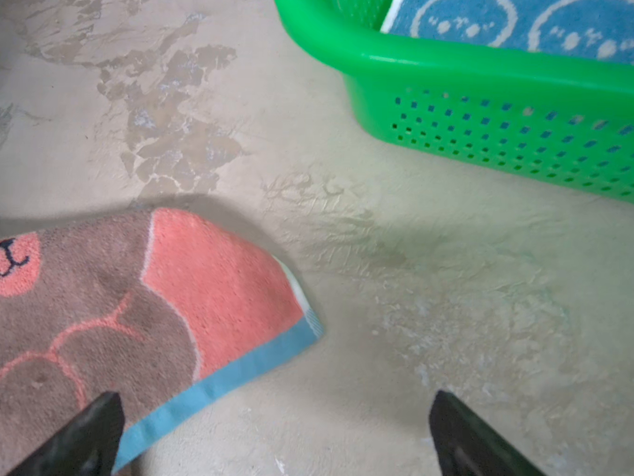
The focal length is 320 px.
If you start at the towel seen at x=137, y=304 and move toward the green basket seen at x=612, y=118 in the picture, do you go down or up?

up

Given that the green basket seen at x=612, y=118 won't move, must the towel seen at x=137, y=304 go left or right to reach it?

right

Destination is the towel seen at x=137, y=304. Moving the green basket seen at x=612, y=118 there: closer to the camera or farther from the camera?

farther

